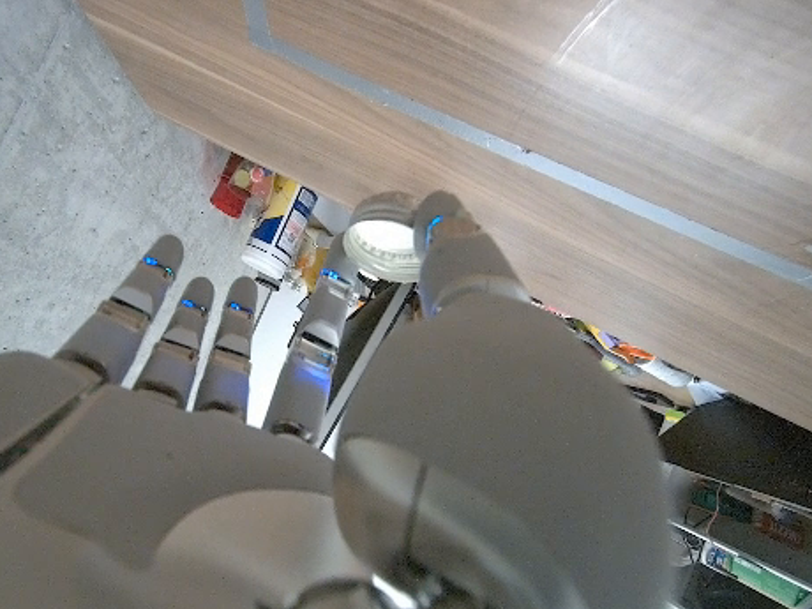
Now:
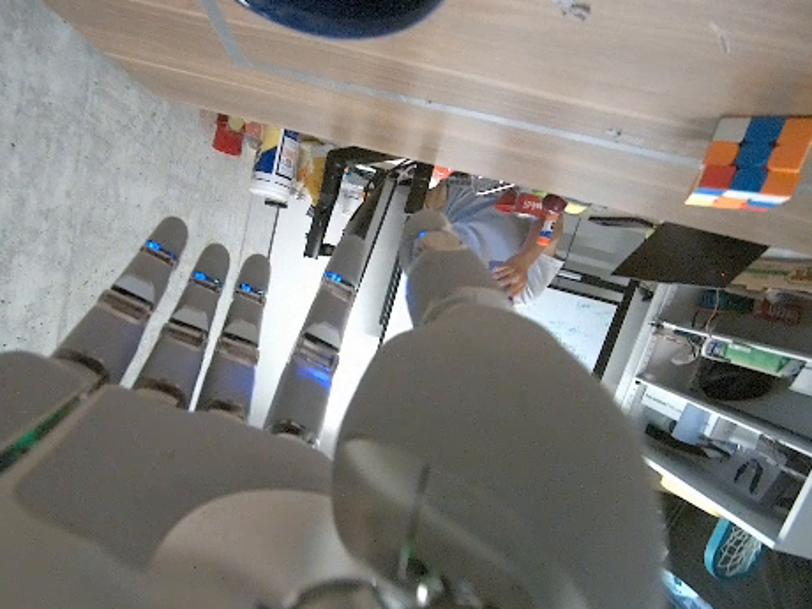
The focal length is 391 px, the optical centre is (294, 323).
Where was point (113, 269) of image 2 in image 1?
[31, 297]
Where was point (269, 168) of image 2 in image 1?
[268, 238]
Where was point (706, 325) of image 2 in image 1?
[700, 526]
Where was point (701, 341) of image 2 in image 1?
[700, 545]
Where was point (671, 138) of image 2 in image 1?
out of view
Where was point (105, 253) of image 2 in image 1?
[21, 272]
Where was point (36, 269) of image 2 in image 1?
out of view
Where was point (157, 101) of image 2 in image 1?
[153, 120]
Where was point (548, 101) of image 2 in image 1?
[749, 168]
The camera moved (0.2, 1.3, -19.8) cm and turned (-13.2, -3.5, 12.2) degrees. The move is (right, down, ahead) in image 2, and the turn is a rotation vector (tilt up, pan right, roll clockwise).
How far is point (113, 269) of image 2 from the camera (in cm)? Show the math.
Match in image 1: (31, 297)
Lens distortion: small
Corrected for the turn = (31, 297) rotated by (13.2, 3.5, -12.2) degrees = (49, 261)
Parallax in x = 49 - 113 = -64 px
Pixels from centre = 49 - 294 = -245 px
Depth = (focal length * move right - pixels from centre * move ahead) / parallax = (391 * 0.2 - (-245) * (-19.8)) / (-64) = (78.2 - 4851) / (-64) = -4772.8 / (-64) = 74.6 cm
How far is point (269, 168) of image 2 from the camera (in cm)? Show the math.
Match in image 1: (268, 238)
Lens distortion: small, but non-square pixels can throw off triangulation
Estimated depth: about 98.9 cm
